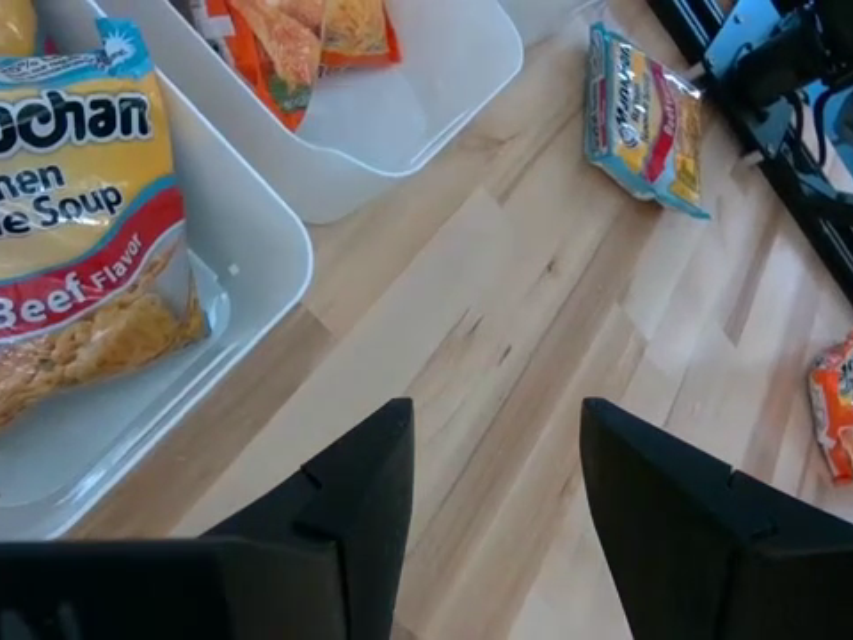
Q: If the gripper had to move its fingertip point to the yellow-blue Maruchan beef packet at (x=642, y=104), what x, y, z displacement in cm along the camera axes (x right, y down, z forward) would that be?
A: (14.6, -19.3, 34.1)
